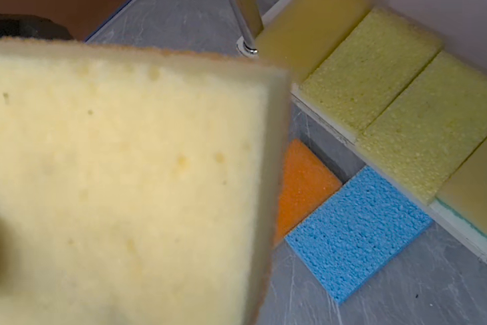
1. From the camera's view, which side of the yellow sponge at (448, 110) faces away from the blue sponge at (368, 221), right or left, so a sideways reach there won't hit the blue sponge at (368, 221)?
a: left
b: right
b
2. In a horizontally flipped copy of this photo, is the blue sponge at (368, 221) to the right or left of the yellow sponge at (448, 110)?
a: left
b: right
b
